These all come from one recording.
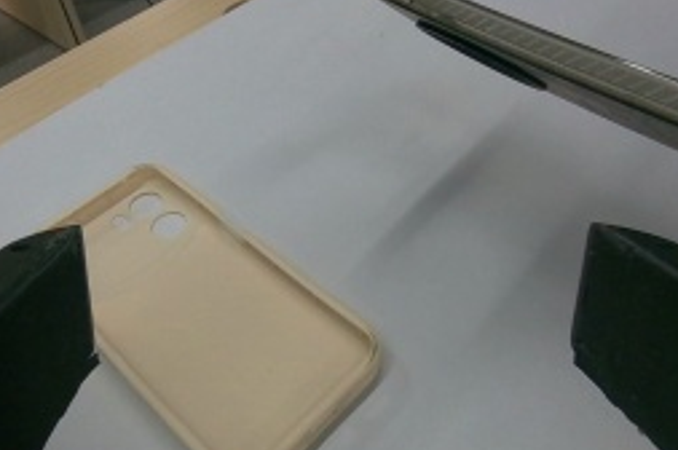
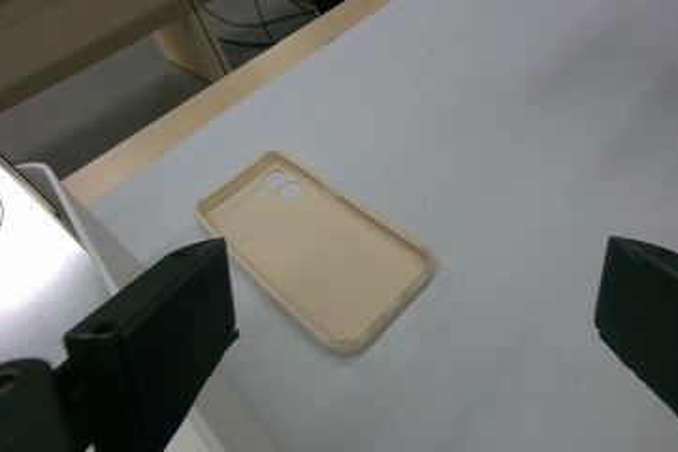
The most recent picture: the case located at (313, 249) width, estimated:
0.08 metres
